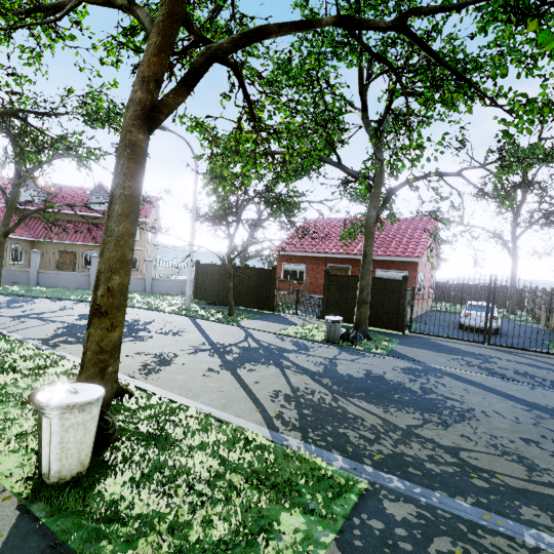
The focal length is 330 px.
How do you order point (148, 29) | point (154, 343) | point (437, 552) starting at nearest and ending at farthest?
point (437, 552) → point (148, 29) → point (154, 343)

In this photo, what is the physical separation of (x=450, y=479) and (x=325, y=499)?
1889 millimetres

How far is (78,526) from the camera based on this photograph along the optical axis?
3027mm

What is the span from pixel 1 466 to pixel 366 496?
4.31m

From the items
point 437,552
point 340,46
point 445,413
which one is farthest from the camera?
point 340,46

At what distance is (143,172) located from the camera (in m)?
5.62

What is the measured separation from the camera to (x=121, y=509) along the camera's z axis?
319 centimetres

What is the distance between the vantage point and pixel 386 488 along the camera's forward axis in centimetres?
405

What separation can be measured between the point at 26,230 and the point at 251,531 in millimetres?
34532

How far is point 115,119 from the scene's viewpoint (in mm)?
13688

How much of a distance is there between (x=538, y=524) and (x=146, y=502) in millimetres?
4382

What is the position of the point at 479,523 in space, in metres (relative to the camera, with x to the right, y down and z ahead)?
(2.27, 2.77, 3.55)

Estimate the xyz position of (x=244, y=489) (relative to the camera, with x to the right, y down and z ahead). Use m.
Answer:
(-0.37, 2.48, 3.76)

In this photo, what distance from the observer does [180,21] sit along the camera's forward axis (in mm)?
5550

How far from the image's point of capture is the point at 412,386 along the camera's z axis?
26.3 ft

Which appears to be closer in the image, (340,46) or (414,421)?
(414,421)

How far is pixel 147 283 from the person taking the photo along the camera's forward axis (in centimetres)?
2462

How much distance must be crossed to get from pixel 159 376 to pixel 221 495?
4.49m

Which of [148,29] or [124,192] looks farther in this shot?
[148,29]

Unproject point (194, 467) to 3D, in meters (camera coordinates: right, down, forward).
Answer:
(-1.01, 2.35, 4.01)

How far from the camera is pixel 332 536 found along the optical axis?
3.18m

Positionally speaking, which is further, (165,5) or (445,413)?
(445,413)

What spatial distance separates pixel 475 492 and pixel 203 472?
3.46 metres
